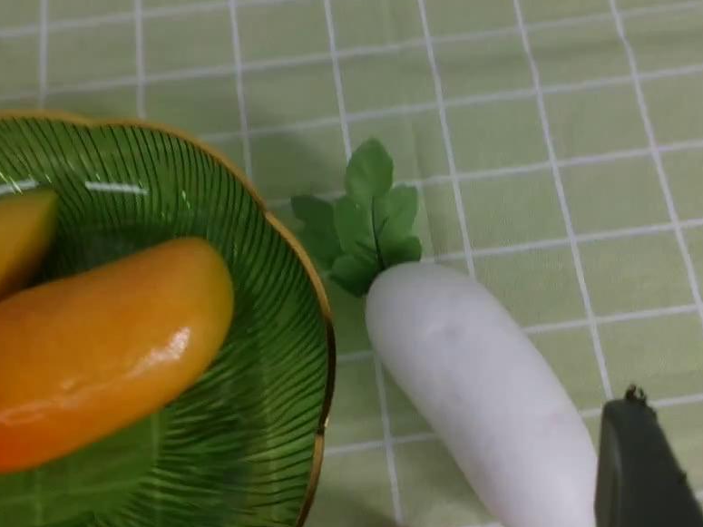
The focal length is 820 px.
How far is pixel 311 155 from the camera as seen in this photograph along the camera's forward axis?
1.267 feet

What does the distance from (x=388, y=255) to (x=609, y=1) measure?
0.183m

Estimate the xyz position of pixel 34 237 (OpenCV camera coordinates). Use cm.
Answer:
(-13.3, -1.1, 35.7)

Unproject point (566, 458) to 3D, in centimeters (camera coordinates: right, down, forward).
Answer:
(7.5, 6.9, 28.6)

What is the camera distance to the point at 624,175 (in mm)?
369

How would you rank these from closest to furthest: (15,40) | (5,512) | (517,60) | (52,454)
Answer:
(52,454) → (5,512) → (517,60) → (15,40)

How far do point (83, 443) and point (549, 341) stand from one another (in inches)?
7.49

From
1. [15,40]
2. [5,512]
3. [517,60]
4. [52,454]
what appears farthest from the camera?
[15,40]

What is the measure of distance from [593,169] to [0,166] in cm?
26.0

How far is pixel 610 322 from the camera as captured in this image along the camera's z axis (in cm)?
34.8

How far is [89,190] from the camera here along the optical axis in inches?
14.35

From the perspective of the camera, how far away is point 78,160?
0.361m

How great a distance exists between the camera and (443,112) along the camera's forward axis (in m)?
0.388

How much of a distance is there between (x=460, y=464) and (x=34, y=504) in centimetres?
17.3

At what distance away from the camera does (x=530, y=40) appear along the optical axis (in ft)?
1.302

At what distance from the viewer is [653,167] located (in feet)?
1.212

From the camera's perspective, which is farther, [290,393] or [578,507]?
[290,393]

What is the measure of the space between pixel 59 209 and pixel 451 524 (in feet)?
0.704

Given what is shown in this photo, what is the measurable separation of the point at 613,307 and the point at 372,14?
0.611 ft

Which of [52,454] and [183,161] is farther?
[183,161]

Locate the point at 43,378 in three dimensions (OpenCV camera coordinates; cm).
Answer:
(-11.0, 4.1, 30.4)

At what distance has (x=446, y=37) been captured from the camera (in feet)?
1.317

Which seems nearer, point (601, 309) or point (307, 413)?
point (307, 413)
